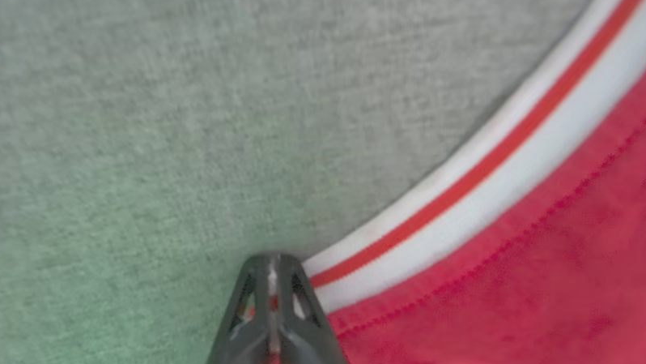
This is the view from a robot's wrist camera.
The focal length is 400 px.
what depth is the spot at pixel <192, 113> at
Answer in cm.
The camera is 7.7 centimeters from the spot at pixel <192, 113>.
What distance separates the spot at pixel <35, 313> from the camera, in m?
About 0.081 meters.
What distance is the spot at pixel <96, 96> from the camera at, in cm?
7.4 centimeters.
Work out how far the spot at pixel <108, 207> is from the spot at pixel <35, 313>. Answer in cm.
Approximately 3.2 centimeters.
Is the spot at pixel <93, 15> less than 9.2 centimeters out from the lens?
Yes
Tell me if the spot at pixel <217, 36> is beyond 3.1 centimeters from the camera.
Yes
